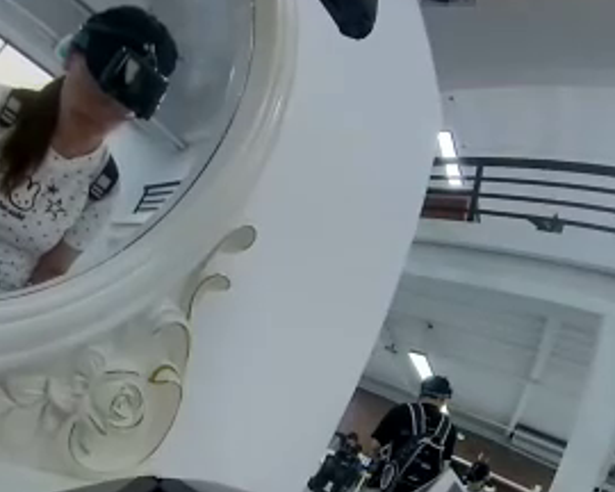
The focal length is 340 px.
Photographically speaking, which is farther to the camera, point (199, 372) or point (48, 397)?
point (199, 372)

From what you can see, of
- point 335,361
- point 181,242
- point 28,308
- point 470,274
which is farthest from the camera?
point 470,274

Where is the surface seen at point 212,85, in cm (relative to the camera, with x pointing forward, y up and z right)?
(36.5, 17.9, -9.2)

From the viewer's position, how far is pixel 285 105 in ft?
1.353

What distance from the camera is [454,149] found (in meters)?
5.606

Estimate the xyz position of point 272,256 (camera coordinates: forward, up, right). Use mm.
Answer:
(450, -13, -44)

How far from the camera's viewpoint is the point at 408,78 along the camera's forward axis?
0.887 metres

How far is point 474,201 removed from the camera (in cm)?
331.3

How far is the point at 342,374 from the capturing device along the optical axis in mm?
739

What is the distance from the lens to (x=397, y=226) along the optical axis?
883 millimetres

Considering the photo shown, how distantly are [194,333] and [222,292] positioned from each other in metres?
0.057

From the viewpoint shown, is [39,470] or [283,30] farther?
[283,30]

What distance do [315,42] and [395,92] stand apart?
1.139ft

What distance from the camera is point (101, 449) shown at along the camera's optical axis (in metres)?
0.243

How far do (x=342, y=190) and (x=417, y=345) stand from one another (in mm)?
4615

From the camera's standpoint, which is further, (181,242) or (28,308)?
(181,242)

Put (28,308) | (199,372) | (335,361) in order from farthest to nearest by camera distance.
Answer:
(335,361) > (199,372) > (28,308)

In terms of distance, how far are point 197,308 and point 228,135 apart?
7.41 inches

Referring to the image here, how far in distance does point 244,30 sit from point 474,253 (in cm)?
282.5

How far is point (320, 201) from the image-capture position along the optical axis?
53.9 cm

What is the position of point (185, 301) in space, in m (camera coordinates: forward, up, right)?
(0.320, -0.053, -0.116)

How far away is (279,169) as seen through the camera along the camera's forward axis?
445mm

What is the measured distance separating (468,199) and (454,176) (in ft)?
1.302
